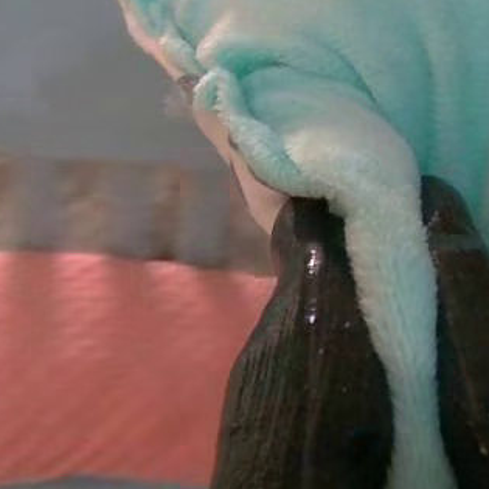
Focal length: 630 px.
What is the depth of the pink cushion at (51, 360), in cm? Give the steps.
True size ≈ 22.2 cm
Endpoints: (49, 255), (54, 477)
Apparent size = √((54 − 49)² + (477 − 255)²) = 222 px
Depth = focal length × true size / apparent size = 630 × 22.2 / 222 = 63.0 cm
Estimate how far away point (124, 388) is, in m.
0.592
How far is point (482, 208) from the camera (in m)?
0.106
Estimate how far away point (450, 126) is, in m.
0.110
